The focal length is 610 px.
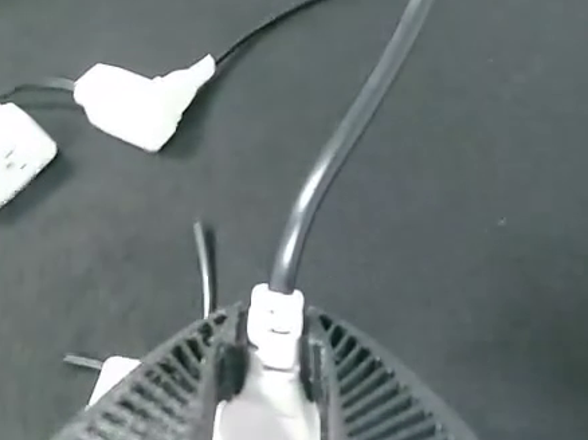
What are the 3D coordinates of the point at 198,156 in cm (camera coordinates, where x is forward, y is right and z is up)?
(31.1, -4.9, 3.2)

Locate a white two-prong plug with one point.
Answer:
(271,427)

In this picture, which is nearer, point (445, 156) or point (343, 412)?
point (343, 412)

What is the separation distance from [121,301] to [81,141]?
9.5 centimetres

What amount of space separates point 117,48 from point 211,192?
11.3 cm

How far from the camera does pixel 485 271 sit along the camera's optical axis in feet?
0.867

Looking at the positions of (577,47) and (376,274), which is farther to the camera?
(577,47)

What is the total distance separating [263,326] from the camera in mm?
121

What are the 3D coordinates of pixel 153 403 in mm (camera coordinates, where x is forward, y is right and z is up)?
(96, -22, -29)

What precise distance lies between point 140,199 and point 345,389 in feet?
0.733

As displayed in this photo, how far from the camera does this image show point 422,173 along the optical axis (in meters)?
0.289

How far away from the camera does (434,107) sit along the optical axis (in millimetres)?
304

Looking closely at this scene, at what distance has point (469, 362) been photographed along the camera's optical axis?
0.249m

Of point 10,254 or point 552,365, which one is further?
point 10,254

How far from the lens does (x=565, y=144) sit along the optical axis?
28.5 cm

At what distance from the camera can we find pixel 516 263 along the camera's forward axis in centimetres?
26.4

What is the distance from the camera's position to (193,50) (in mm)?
341

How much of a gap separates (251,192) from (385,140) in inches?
2.79
